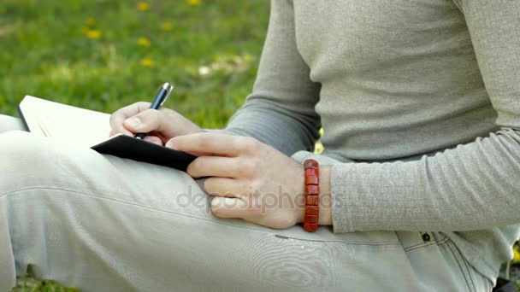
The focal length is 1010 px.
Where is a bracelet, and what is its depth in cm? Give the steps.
Pixel: (311, 195)
Edges: (311, 231), (312, 159)
Size in the image = √((312 - 311)² + (231 - 159)²) = 72 px
Actual size ≈ 7.2 cm
Distance = focal length · actual size / size in the image = 1010 · 7.2 / 72 = 101.0 cm
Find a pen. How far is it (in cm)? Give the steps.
Pixel: (158, 102)
Edges: (138, 138), (168, 83)
Size in the image = √((168 - 138)² + (138 - 83)²) = 63 px
Actual size ≈ 7.3 cm
Distance = focal length · actual size / size in the image = 1010 · 7.3 / 63 = 117.0 cm
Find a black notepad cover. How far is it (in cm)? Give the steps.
Pixel: (144, 152)
Edges: (91, 147), (192, 160)
Size in the image = √((192 - 91)² + (160 - 147)²) = 102 px
Actual size ≈ 9.9 cm
Distance = focal length · actual size / size in the image = 1010 · 9.9 / 102 = 98.0 cm
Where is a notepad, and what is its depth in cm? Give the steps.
Pixel: (93, 133)
Edges: (18, 108), (187, 164)
Size in the image = √((187 - 18)² + (164 - 108)²) = 178 px
Actual size ≈ 19.5 cm
Distance = focal length · actual size / size in the image = 1010 · 19.5 / 178 = 110.6 cm
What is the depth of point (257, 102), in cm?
130.7
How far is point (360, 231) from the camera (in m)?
1.027
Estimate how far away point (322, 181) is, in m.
1.011
